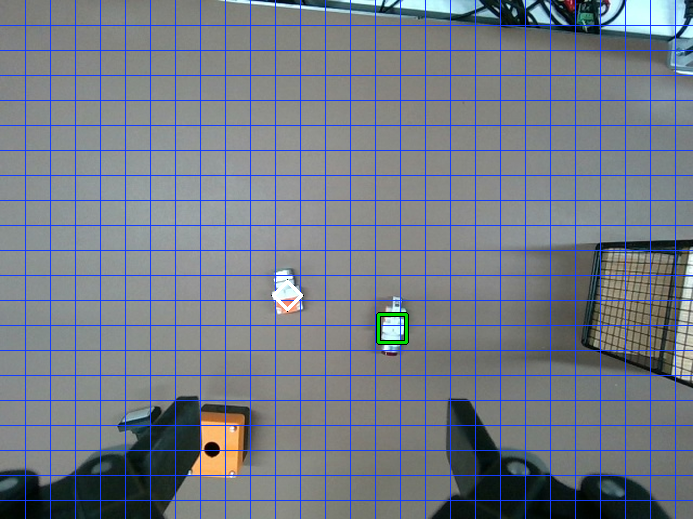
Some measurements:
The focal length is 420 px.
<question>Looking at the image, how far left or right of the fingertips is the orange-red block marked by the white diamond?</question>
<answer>7.9 cm left.</answer>
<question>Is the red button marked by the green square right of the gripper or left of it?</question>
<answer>Right.</answer>
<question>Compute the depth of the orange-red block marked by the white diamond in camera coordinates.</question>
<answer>59.9 cm.</answer>
